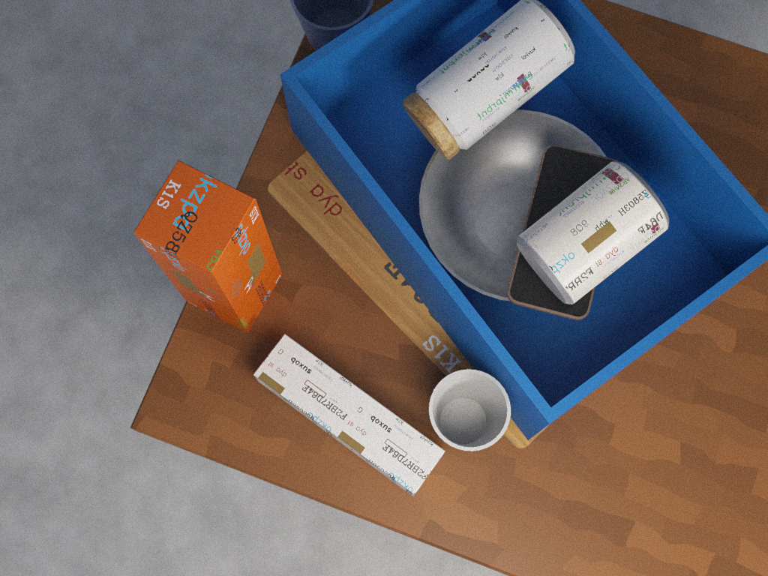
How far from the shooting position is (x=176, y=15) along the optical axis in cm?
172.6

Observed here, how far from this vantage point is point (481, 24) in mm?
1024

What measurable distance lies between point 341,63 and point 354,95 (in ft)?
0.27

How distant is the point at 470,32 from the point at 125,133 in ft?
2.72

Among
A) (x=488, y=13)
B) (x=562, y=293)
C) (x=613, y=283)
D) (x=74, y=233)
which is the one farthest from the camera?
(x=74, y=233)

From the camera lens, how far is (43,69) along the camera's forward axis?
1.70 meters

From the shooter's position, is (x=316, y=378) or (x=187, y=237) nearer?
(x=187, y=237)

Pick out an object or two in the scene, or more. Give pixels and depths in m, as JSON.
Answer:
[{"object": "can", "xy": [593, 232], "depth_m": 0.816}, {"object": "box", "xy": [211, 245], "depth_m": 0.747}]

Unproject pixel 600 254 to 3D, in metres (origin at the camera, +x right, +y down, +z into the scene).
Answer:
(0.177, -0.027, 0.819)

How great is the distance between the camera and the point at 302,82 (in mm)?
901

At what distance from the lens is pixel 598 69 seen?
928 millimetres

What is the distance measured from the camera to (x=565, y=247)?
81.7cm

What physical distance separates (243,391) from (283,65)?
90.8 cm

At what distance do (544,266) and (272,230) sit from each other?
0.28 m

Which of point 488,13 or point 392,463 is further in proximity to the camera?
point 488,13

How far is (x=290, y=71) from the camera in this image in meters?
0.88

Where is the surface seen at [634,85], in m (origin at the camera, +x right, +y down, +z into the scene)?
(0.223, -0.180, 0.891)

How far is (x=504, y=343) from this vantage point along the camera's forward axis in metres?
0.94
